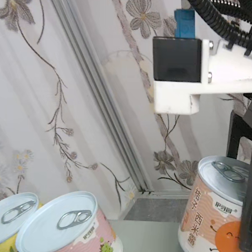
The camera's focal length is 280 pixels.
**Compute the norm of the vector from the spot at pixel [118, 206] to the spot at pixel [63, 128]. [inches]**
12.7 inches

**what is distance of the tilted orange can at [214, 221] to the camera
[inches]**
7.2 inches

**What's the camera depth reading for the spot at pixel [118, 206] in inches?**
39.8 inches

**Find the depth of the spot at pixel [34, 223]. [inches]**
11.7 inches

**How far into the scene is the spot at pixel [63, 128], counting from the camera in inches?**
34.5 inches

